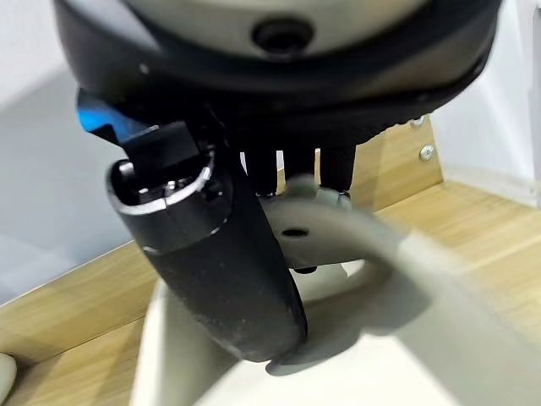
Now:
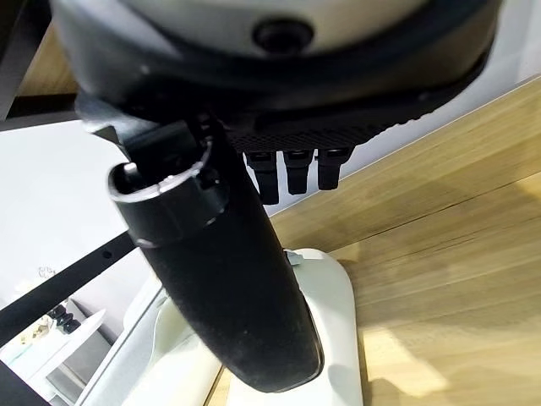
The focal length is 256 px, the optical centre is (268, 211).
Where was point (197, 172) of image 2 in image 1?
moved
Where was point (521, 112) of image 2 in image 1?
hidden
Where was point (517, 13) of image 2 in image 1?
hidden
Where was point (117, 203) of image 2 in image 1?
on the gripper
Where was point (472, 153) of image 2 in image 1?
hidden
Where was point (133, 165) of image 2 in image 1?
on the gripper
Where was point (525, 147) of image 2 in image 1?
hidden
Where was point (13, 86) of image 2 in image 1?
out of view
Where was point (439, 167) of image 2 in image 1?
hidden
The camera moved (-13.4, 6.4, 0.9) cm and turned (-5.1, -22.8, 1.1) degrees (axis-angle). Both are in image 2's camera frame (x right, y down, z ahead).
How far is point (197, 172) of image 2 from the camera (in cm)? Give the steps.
Match in image 1: it moved, so can't triangulate
Depth by eye ≈ 4.9 cm
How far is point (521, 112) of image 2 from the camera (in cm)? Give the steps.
Match in image 1: hidden, so can't triangulate
Depth by eye ≈ 20.2 cm
